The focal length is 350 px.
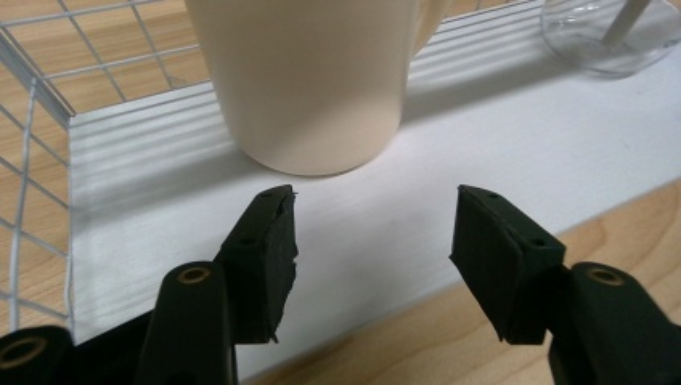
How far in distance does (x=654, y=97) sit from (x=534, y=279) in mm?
193

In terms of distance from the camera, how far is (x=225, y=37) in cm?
10.9

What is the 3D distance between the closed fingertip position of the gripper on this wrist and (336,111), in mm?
43

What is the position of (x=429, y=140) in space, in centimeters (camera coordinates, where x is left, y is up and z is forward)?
(-4.4, 2.6, 17.2)

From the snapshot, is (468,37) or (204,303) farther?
(468,37)

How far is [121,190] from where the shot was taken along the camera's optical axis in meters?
0.15

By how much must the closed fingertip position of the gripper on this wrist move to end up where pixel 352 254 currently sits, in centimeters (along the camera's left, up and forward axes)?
(0.5, -1.7, 2.7)

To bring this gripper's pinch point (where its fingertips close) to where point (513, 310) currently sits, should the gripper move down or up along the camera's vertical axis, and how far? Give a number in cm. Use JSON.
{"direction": "down", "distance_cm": 1.7}

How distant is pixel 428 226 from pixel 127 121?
0.16m

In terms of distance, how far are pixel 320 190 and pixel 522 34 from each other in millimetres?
172

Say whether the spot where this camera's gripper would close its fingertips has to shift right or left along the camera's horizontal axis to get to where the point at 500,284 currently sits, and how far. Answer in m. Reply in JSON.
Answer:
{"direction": "right", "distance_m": 0.026}

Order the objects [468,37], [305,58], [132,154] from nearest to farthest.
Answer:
[305,58], [132,154], [468,37]

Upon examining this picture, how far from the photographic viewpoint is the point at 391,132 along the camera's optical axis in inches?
6.47

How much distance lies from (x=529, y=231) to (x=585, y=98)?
15.9cm

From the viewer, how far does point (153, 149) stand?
168 millimetres

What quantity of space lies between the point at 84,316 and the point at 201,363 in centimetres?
11.0

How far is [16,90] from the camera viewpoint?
0.21 m

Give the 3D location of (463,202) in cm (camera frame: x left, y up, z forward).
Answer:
(-3.4, -0.3, 9.6)

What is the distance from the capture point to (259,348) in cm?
12.1

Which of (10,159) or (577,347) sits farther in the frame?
(10,159)

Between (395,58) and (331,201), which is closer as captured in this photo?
(395,58)

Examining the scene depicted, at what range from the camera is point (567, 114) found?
0.18 metres

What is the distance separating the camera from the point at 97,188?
156mm

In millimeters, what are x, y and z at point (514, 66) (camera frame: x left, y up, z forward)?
(-102, 74, 203)

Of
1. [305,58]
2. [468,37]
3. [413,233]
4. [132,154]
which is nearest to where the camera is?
[305,58]

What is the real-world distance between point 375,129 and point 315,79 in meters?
0.04

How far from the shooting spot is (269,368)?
0.12m
